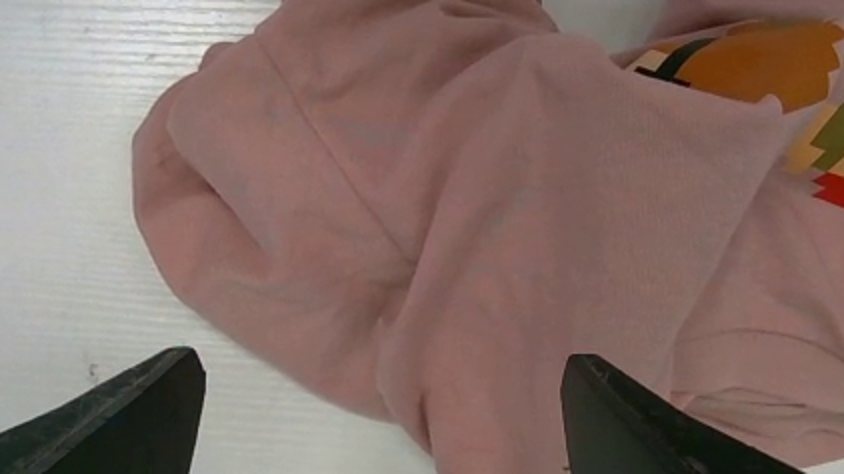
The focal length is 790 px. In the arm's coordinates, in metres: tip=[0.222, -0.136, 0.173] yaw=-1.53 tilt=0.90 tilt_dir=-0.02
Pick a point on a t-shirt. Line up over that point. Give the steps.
T-shirt: pixel (575, 187)
Spot straight below the gripper: (362, 332)
Error right in the image: about 0.058 m
Error up in the image: about 0.044 m
Image right, in the arm's axes = (cos(yaw), sin(yaw)) = (cos(-1.53), sin(-1.53)) = (0.041, -0.999)
Image up, in the arm's axes = (-sin(yaw), cos(yaw)) = (0.999, 0.041)
Move = error right * image right + error up * image up = 0.058 * (0.041, -0.999) + 0.044 * (0.999, 0.041) = (0.046, -0.056) m
Goal = tip + move = (0.222, -0.136) + (0.046, -0.056) = (0.268, -0.192) m
Distance to move = sqrt(0.046^2 + (-0.056)^2) = 0.072 m
Lined up to begin with (within 0.02 m)? 0.072 >= 0.02, so no
